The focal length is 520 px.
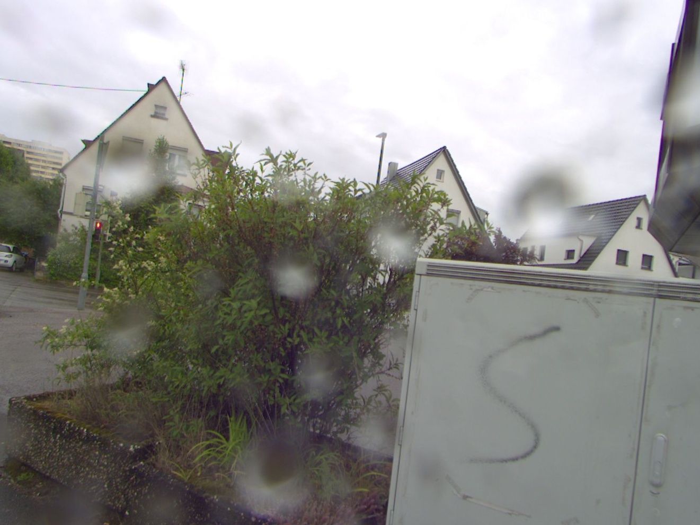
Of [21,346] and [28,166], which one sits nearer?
[21,346]

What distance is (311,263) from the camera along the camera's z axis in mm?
2556

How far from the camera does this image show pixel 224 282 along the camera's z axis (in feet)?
9.68

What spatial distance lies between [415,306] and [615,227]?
3957 centimetres

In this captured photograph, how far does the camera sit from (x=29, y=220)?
2938cm

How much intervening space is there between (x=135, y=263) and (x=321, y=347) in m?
23.6

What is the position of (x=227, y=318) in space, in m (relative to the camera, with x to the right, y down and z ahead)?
(-0.70, 0.31, 2.98)

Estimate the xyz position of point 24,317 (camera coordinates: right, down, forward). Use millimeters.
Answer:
(-6275, 1012, 9928)

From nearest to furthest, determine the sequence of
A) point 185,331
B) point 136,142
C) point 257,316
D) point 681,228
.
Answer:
point 257,316, point 185,331, point 681,228, point 136,142

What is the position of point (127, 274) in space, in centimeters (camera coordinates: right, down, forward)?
(-1052, 54, 2449)

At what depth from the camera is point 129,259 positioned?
80.8 ft

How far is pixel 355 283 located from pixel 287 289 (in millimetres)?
558

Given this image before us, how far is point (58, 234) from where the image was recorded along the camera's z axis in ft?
99.0

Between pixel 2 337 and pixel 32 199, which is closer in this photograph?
pixel 2 337

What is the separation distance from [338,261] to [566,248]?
3895 centimetres

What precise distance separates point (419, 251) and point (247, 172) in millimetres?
1127

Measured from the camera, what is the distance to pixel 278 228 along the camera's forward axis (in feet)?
8.25

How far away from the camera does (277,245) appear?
99.8 inches

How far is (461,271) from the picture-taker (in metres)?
2.20

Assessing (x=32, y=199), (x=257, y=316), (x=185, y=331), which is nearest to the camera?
(x=257, y=316)

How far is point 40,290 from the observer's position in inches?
753

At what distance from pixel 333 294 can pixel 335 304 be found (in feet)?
0.24

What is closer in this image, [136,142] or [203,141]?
[203,141]
